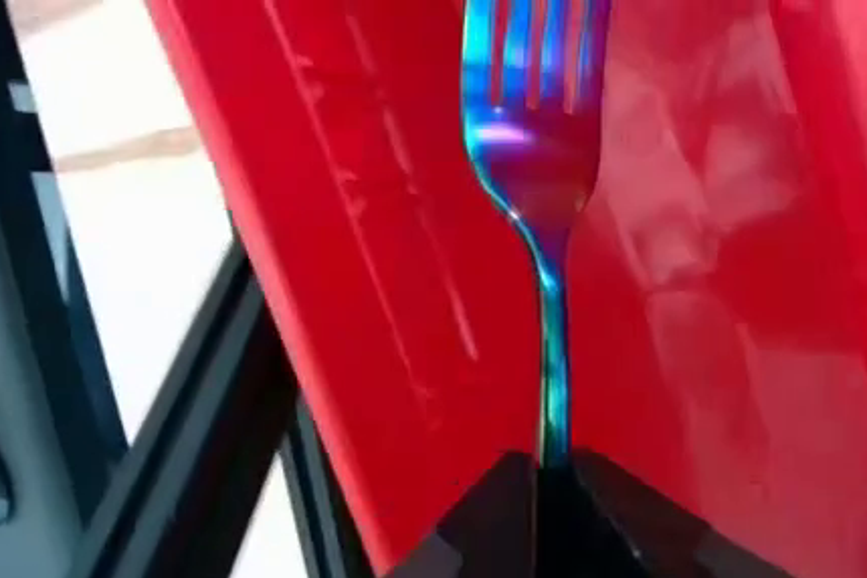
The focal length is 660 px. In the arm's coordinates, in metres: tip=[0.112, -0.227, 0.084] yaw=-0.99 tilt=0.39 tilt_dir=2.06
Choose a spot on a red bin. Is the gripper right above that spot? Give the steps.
Red bin: at (732, 304)
Going straight down, the gripper lands at: (650, 347)
Offset right in the image ≈ 0.020 m
Offset up in the image ≈ 0.013 m
Image right, in the arm's axes = (cos(yaw), sin(yaw)) = (cos(-0.99), sin(-0.99)) = (0.549, -0.836)
Image up, in the arm's axes = (-sin(yaw), cos(yaw)) = (0.836, 0.549)
Move = offset right × image right + offset up × image up = 0.020 × (0.549, -0.836) + 0.013 × (0.836, 0.549) = (0.022, -0.010) m
Goal = tip + move = (0.112, -0.227) + (0.022, -0.010) = (0.134, -0.237) m
Length of the move = √(0.022² + (-0.010)²) = 0.024 m
Lined up (within 0.02 m)? 0.024 ≥ 0.02, so no
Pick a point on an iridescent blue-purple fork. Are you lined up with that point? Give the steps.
Iridescent blue-purple fork: at (540, 182)
Going straight down, the gripper lands at: (650, 347)
Offset right in the image ≈ -0.004 m
Offset up in the image ≈ 0.048 m
Image right, in the arm's axes = (cos(yaw), sin(yaw)) = (cos(-0.99), sin(-0.99)) = (0.549, -0.836)
Image up, in the arm's axes = (-sin(yaw), cos(yaw)) = (0.836, 0.549)
Move = offset right × image right + offset up × image up = -0.004 × (0.549, -0.836) + 0.048 × (0.836, 0.549) = (0.038, 0.030) m
Goal = tip + move = (0.112, -0.227) + (0.038, 0.030) = (0.150, -0.197) m
Length of the move = √(0.038² + 0.030²) = 0.048 m
Lined up (within 0.02 m)? 0.048 ≥ 0.02, so no
